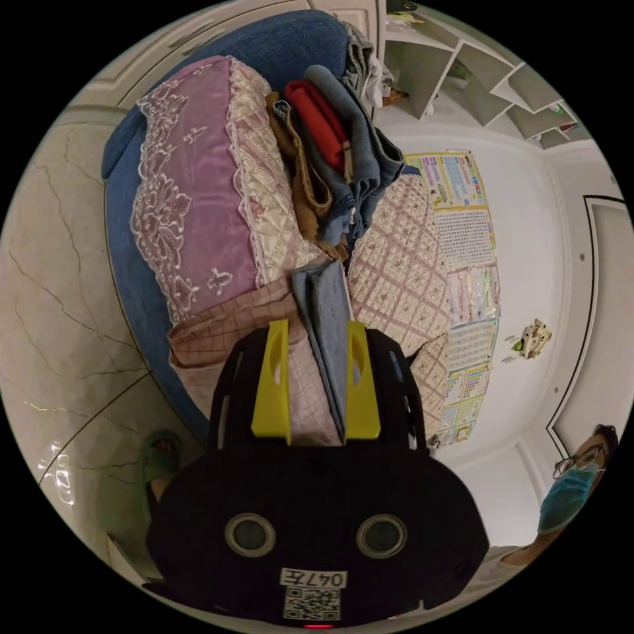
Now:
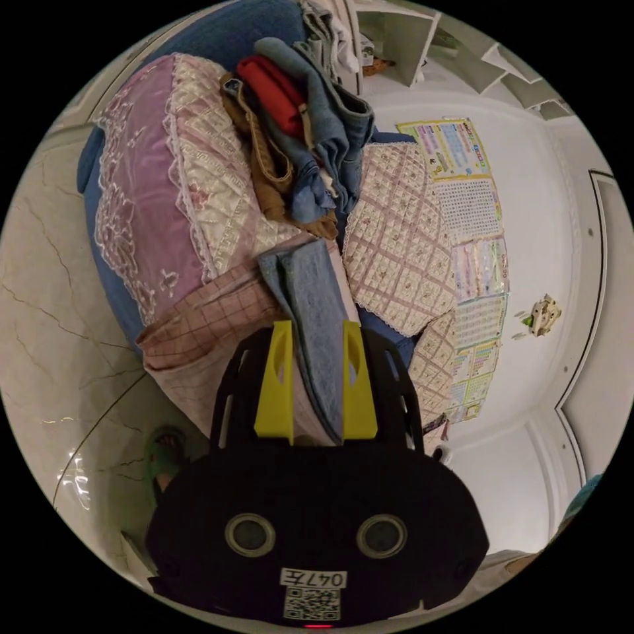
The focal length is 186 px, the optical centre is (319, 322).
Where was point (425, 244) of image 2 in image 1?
[423, 270]
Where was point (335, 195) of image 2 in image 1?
[351, 222]
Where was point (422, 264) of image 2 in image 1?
[420, 289]
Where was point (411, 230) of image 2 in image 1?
[411, 256]
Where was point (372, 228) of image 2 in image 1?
[376, 253]
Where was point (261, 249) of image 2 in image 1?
[299, 264]
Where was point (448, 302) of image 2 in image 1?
[442, 326]
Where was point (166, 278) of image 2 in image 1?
[217, 277]
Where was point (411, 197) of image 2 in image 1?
[413, 227]
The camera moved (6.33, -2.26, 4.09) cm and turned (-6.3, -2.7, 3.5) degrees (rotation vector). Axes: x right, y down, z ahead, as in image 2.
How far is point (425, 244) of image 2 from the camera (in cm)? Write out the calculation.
In image 1: (423, 270)
Lens distortion: too large to triangulate
Depth by eye ≈ 92.8 cm
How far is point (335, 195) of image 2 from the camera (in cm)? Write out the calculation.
In image 1: (351, 222)
Lens distortion: too large to triangulate
Depth by eye ≈ 47.0 cm
